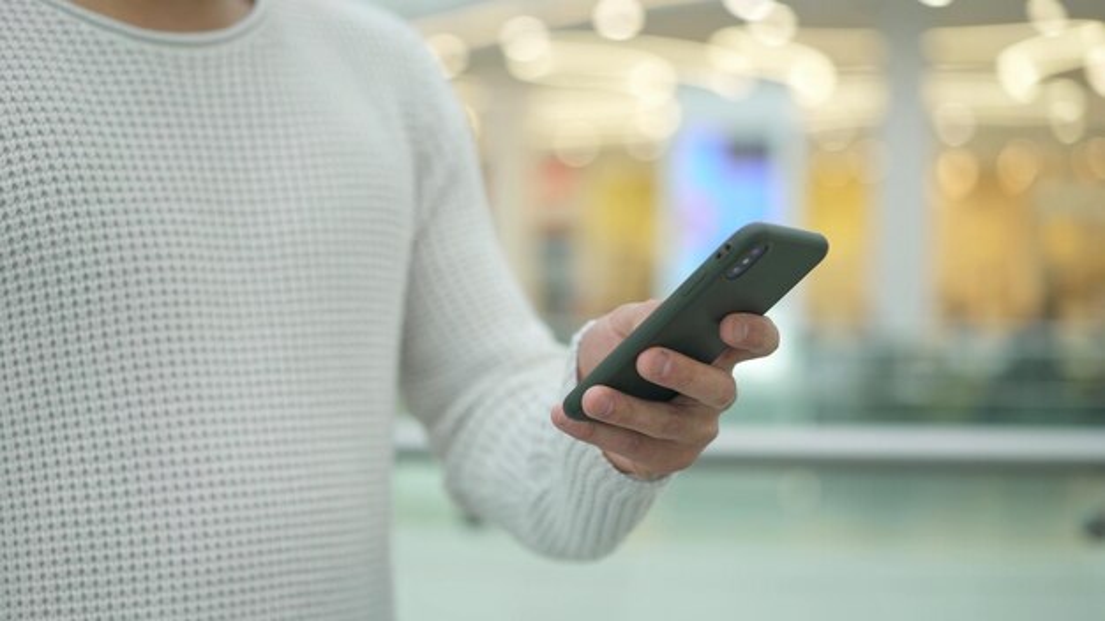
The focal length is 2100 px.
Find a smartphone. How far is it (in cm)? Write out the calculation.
Position in the image: (708, 304)
Edges: (567, 413), (818, 233)
Apparent size = sqrt((818 - 567)^2 + (413 - 233)^2) = 309 px
True size ≈ 14.0 cm
Distance = focal length * true size / apparent size = 2100 * 14.0 / 309 = 95.1 cm
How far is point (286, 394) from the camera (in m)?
1.150
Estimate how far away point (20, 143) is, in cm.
106.3
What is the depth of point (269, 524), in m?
1.125
